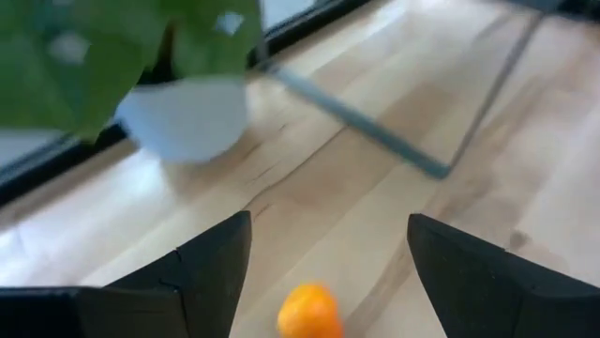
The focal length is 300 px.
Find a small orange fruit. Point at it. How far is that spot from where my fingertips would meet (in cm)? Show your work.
Where the fingertips would meet: pixel (330, 225), depth ≈ 11.0 cm
Small orange fruit: pixel (307, 318), depth ≈ 15.1 cm
Forward = object depth - fingertip depth = 15.1 - 11.0 = 4.1 cm
Right of the fingertips ≈ -0.8 cm
Down from the fingertips ≈ 5.4 cm
Straight-line distance = √(forward² + right² + down²) = √(4.1² + (-0.8)² + 5.4²) = 6.8 cm
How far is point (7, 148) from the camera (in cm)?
24.2
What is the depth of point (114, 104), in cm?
10.8
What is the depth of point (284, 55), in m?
0.327
